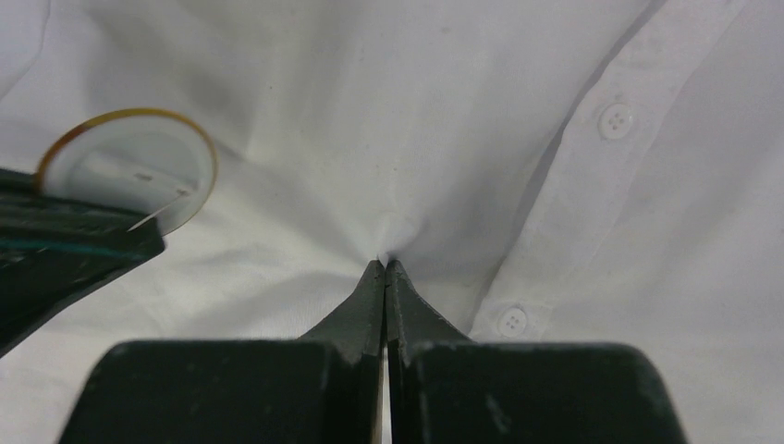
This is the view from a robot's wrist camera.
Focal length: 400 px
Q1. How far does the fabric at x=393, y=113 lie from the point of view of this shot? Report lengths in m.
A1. 0.147 m.

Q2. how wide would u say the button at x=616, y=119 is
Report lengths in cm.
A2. 1.1 cm.

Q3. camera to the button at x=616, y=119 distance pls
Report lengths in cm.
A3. 13.9 cm.

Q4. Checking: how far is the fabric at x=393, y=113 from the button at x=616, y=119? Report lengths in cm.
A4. 7.8 cm.

